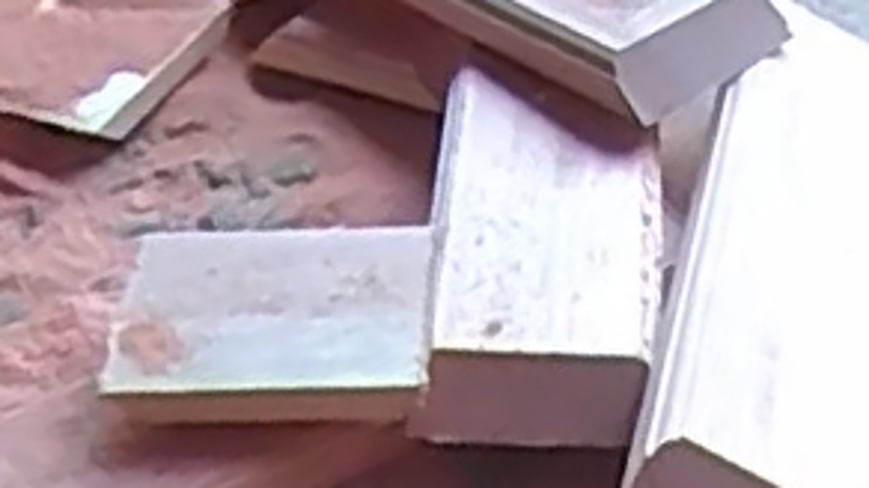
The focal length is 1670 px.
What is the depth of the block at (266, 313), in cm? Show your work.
Opposite edges: (109, 328), (427, 328)
Physical size ~ 14.3 cm
Apparent size = 427 - 109 = 318 px
Depth = focal length * physical size / apparent size = 1670 * 14.3 / 318 = 75.1 cm
